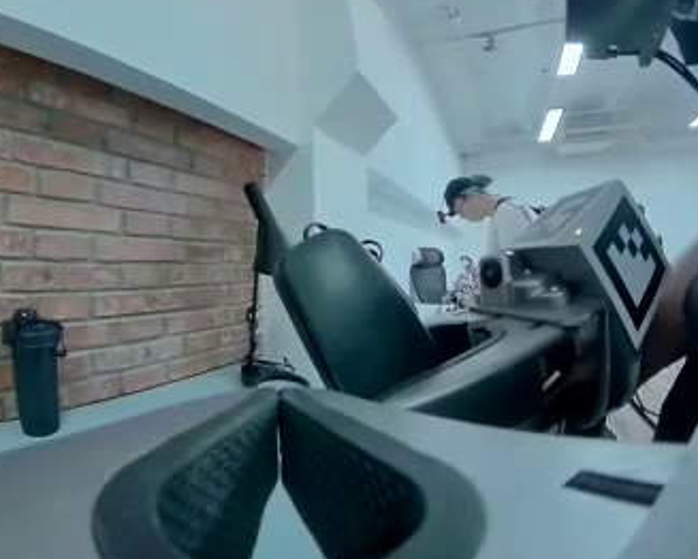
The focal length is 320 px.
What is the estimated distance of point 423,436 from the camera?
8.3 cm

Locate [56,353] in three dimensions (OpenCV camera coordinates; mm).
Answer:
(-471, 145, 398)

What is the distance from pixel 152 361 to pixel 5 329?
35.6 centimetres

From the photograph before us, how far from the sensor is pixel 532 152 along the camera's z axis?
16.527 feet

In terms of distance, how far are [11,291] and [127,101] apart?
1.555 feet

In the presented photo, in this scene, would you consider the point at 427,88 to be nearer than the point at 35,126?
No

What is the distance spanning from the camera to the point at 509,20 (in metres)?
2.28

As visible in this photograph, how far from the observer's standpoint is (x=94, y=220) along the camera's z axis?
19.89 inches

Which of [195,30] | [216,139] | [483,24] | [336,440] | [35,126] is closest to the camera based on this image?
[336,440]

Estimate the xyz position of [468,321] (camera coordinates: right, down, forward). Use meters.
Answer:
(0.072, 0.026, 0.196)

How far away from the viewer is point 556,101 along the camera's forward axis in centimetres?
381.1

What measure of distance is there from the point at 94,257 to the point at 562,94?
519.5 cm

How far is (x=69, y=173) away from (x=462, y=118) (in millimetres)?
4926

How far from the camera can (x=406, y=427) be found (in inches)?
3.46

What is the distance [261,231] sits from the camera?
76.4 centimetres

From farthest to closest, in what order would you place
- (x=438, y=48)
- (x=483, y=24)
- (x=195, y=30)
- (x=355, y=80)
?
(x=438, y=48), (x=483, y=24), (x=355, y=80), (x=195, y=30)

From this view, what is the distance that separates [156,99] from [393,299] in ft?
2.34

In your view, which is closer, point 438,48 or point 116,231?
point 116,231

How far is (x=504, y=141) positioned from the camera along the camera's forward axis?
202.19 inches

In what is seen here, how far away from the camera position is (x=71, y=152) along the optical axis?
0.44m

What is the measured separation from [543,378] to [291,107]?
38.20 inches

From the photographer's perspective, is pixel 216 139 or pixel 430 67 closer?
pixel 216 139

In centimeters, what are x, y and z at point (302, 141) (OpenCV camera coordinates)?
(-13.6, -42.8, 93.2)
